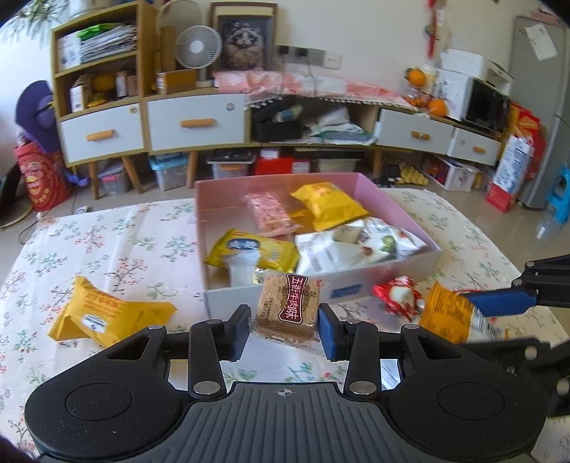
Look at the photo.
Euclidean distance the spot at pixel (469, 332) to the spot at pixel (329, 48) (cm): 132.7
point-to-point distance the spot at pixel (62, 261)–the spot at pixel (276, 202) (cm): 30.3
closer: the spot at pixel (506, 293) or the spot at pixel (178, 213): spot at pixel (506, 293)
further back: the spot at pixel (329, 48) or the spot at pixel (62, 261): spot at pixel (329, 48)
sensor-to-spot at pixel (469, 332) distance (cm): 11.7
